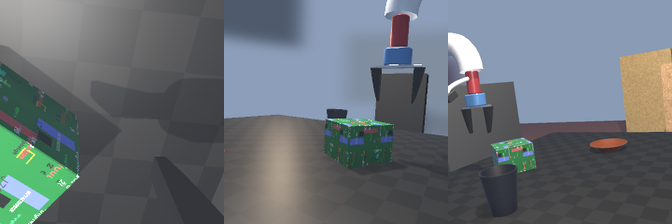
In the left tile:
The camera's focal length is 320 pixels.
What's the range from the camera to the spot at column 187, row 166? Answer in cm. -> Roughly 33.4 centimeters.
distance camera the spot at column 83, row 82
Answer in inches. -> Roughly 11.0 inches.
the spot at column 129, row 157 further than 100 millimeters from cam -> Yes.
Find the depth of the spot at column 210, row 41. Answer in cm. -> Roughly 27.8 centimeters.
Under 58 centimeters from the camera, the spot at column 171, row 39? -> Yes.
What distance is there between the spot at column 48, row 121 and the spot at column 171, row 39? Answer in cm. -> Roughly 12.1 centimeters.
